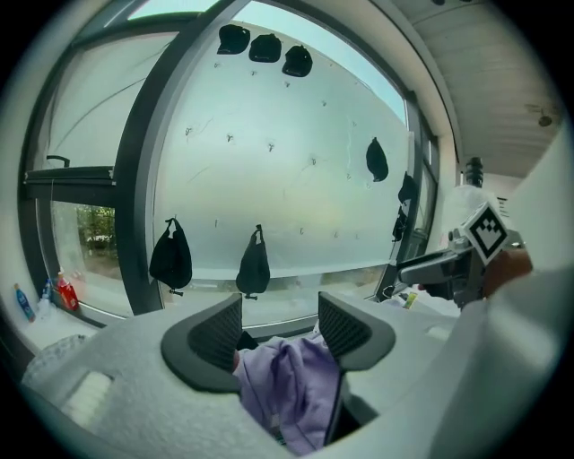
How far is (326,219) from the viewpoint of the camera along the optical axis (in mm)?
635

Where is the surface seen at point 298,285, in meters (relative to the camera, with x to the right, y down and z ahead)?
(0.082, 0.320, 0.697)

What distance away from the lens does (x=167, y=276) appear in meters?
0.376

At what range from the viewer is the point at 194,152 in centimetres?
37.6

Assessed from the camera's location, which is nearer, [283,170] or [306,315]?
[283,170]

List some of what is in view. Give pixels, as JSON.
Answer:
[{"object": "lavender garment", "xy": [291, 381]}]

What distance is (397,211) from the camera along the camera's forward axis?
0.902 meters

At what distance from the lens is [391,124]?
699mm

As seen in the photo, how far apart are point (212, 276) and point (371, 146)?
1055 mm

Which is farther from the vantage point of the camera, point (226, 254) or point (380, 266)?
point (380, 266)

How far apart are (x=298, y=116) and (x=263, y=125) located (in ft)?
0.531

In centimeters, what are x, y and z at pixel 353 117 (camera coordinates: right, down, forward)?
(38.6, -59.6, 57.0)

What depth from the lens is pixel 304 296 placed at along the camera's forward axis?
0.739m

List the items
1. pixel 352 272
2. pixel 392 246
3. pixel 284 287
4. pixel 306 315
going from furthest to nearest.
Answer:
pixel 392 246, pixel 352 272, pixel 306 315, pixel 284 287

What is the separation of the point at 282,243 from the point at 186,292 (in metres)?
0.461

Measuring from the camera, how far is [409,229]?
913mm

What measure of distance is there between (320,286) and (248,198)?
65.9 centimetres

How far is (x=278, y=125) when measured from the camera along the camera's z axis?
45.4cm
